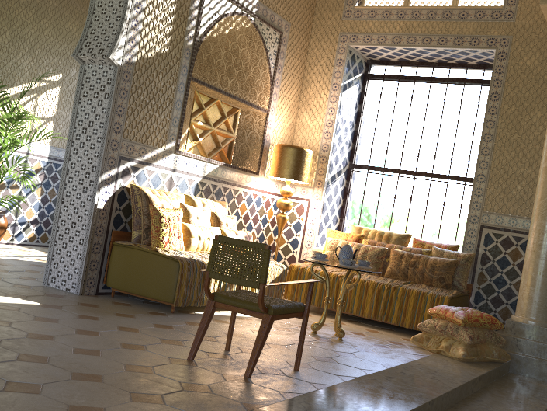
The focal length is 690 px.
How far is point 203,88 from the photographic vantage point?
11147 millimetres

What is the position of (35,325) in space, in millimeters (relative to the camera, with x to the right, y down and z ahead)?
(-2355, 1191, 6853)

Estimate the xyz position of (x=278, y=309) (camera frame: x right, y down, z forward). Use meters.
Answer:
(0.04, 0.97, 6.38)

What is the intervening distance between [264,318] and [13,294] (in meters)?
3.79

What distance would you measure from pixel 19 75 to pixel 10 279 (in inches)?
231

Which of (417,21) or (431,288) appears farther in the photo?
(417,21)

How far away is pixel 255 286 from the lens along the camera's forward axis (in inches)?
245

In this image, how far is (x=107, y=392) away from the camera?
4.98 metres

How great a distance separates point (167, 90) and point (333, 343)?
14.4 ft

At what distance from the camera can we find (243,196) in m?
12.3

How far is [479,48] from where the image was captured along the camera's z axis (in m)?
11.9

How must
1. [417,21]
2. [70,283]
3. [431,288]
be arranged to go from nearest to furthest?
[70,283] → [431,288] → [417,21]

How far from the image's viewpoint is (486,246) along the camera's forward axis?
454 inches

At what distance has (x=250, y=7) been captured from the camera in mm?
11744

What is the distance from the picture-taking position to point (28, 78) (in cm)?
1422

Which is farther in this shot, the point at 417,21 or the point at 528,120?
the point at 417,21

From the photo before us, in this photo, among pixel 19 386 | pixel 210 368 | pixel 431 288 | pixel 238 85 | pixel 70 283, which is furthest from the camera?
pixel 238 85

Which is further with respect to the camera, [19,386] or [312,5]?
[312,5]

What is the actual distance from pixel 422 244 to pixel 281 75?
4.07 m

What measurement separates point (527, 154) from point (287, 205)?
4.23 m

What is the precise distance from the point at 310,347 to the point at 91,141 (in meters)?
4.04

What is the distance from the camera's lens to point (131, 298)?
9.70 metres

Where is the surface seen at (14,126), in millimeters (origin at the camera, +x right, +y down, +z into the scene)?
(-4997, -1524, 13467)
